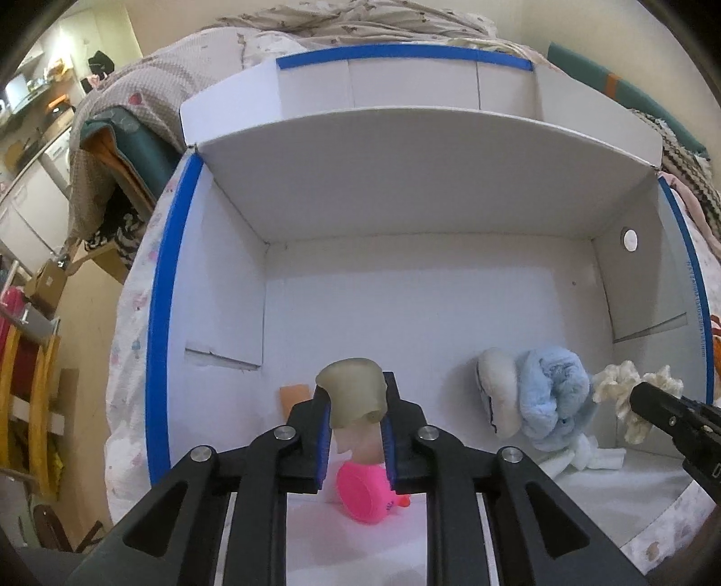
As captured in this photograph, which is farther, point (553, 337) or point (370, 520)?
point (553, 337)

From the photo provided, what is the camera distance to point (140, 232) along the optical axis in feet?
1.436

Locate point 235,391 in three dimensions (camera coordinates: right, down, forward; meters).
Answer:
(-0.080, 0.055, 0.163)

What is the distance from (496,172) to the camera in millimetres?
148

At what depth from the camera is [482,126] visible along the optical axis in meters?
0.115

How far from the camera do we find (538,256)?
0.211 meters

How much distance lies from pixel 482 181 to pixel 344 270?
12.6 centimetres

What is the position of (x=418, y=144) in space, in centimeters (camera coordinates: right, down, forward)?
(3.4, -9.0, 13.3)

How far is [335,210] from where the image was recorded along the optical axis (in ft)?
0.634

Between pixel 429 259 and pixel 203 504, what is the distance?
0.709 feet

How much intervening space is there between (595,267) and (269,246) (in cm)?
31.8

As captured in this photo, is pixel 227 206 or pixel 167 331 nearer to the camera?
pixel 167 331

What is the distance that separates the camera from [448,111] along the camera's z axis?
4.30 inches

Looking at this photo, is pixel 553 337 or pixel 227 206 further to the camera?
pixel 553 337

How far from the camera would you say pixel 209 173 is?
136 millimetres

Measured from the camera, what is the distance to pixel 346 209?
7.62 inches

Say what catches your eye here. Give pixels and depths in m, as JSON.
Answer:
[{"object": "white cardboard box", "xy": [428, 217], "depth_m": 0.202}, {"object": "pink plush", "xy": [364, 492], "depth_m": 0.143}, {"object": "light blue fluffy toy", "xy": [552, 397], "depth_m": 0.141}]

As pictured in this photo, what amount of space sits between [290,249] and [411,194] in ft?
0.375
